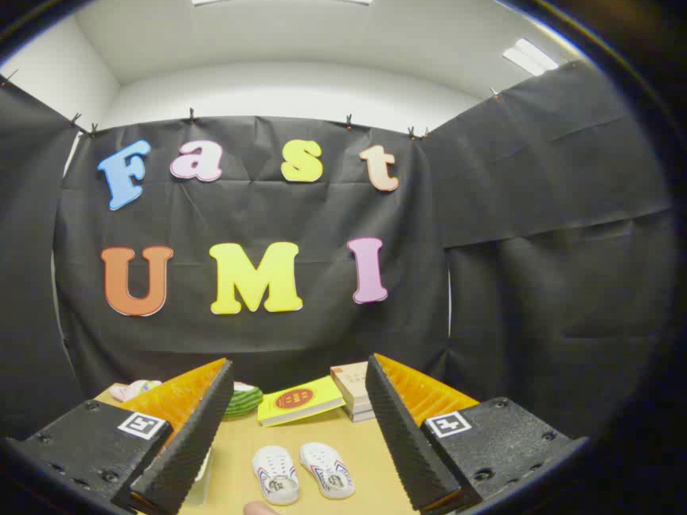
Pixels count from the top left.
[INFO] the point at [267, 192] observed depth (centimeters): 97
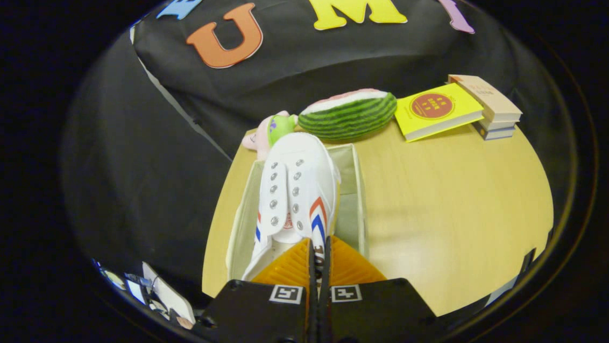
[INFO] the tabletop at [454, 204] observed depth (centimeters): 27
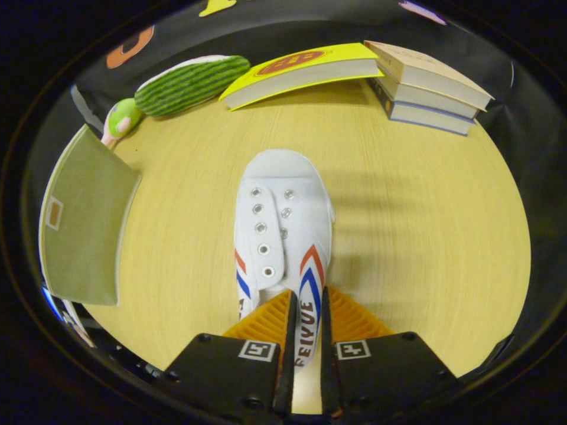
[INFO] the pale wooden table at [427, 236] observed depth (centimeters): 17
